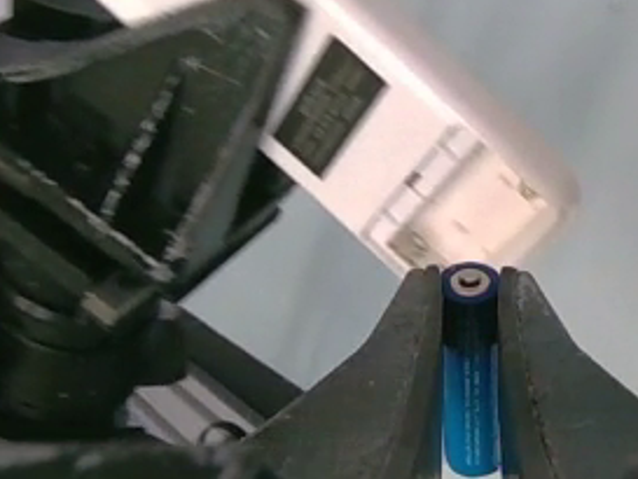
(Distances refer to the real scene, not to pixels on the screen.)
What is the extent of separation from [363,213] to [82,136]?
74mm

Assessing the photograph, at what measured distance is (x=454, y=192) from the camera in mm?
211

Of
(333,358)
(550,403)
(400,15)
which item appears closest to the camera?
(550,403)

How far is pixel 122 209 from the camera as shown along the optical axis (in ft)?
0.805

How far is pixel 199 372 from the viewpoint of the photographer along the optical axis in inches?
28.78

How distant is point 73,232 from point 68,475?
0.228 meters

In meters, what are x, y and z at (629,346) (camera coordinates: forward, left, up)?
(0.417, -0.146, -0.051)

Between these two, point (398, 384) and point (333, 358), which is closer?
point (398, 384)

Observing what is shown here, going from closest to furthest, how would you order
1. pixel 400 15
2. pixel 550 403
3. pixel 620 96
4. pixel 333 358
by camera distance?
1. pixel 550 403
2. pixel 400 15
3. pixel 620 96
4. pixel 333 358

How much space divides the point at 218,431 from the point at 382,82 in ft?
1.643

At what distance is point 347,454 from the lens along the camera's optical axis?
8.1cm

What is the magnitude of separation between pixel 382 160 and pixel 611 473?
15.1cm

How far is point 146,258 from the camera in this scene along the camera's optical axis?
0.810 ft

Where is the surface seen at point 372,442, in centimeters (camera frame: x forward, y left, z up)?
(8.3, -0.5, -1.8)

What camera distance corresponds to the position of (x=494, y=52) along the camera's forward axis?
54.5 centimetres

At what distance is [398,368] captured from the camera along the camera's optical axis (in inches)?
4.08

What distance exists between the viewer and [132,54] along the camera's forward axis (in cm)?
22.5

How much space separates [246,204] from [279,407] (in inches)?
15.35

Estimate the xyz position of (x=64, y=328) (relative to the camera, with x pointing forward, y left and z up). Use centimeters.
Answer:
(29.8, 7.6, -2.7)

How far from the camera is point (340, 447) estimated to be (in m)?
0.083

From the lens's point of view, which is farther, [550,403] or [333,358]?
[333,358]

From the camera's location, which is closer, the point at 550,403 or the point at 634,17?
the point at 550,403

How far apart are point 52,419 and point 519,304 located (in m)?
0.234
